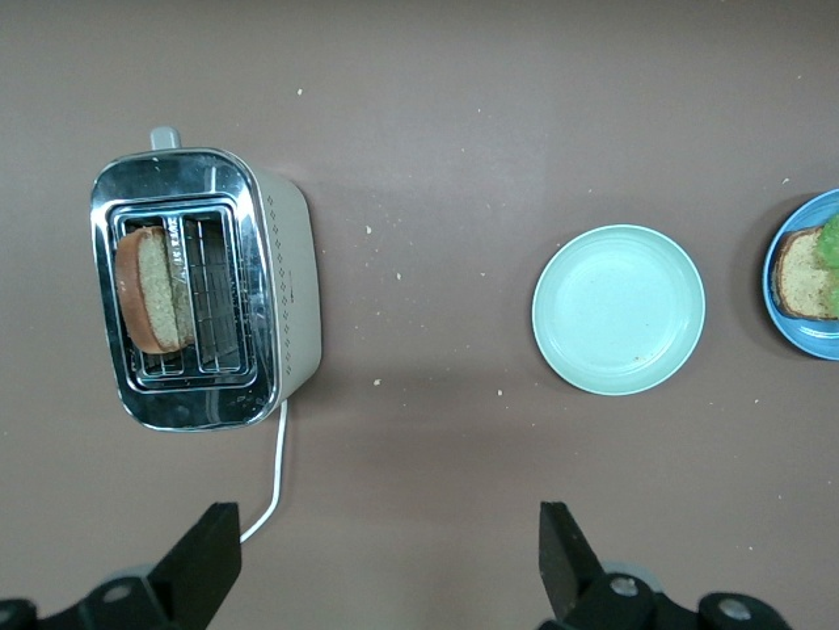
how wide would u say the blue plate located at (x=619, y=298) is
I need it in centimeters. Around 19.7 centimeters
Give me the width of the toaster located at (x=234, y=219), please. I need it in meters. Around 0.211 meters
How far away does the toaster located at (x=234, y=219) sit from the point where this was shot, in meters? Around 0.430 meters
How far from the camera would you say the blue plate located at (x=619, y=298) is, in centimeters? Around 59.7 centimeters
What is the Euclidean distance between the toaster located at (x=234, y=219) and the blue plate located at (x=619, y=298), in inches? Around 16.9 inches
